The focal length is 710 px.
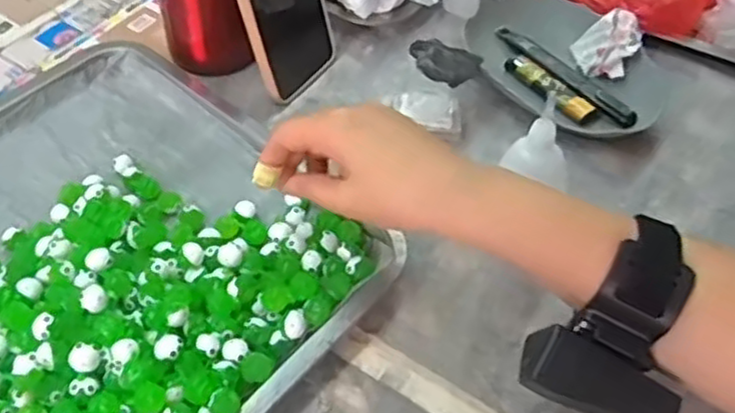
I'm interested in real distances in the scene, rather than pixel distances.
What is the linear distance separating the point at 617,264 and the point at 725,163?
0.230m

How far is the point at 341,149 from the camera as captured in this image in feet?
1.192

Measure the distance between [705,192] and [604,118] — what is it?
0.276 ft

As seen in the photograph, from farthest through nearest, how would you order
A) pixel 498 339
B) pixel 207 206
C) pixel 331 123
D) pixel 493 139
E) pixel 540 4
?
pixel 540 4
pixel 493 139
pixel 207 206
pixel 498 339
pixel 331 123

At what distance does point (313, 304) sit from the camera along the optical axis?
0.408m

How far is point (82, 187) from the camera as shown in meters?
0.460

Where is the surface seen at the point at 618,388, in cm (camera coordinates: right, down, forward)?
(11.8, 8.6, 35.3)

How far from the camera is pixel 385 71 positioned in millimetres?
568

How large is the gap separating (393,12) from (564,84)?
14.9 centimetres

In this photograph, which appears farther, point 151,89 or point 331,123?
point 151,89

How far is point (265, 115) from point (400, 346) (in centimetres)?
21.1

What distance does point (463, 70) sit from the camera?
491 millimetres

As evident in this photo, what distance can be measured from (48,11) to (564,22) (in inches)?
17.46

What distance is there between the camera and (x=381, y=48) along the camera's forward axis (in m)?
0.584

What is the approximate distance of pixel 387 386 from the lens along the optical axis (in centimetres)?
40.6

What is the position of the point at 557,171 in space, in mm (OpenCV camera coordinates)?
(115, -23, 440)

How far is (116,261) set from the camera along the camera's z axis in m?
0.413

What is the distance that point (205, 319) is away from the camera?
403 mm

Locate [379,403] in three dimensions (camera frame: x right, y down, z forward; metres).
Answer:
(0.005, 0.107, 0.398)

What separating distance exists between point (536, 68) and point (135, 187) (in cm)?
31.4

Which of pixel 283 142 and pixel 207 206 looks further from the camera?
pixel 207 206

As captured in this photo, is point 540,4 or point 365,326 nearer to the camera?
point 365,326

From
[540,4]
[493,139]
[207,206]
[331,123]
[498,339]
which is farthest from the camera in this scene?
[540,4]
